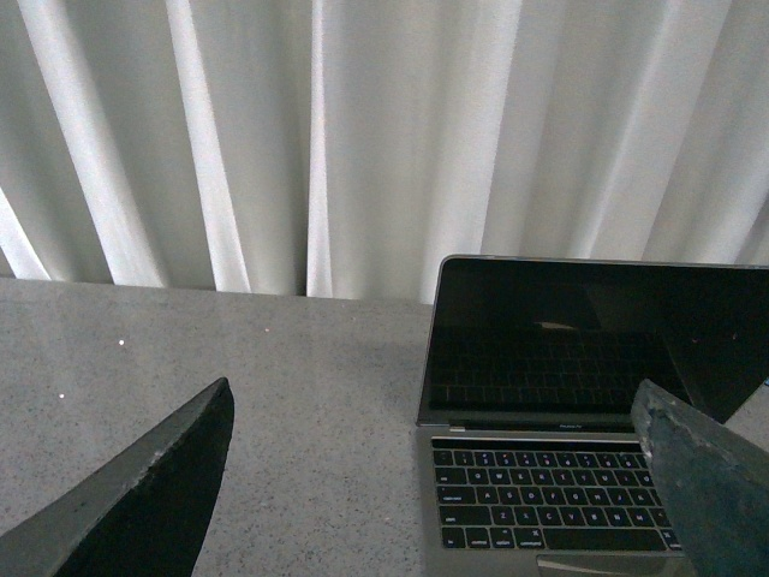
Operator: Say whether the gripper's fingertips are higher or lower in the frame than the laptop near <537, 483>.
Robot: Higher.
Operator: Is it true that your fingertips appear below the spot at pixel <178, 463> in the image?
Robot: No.
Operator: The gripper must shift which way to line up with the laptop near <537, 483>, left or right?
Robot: Right.
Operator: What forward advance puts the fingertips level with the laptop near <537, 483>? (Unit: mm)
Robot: About 198 mm.
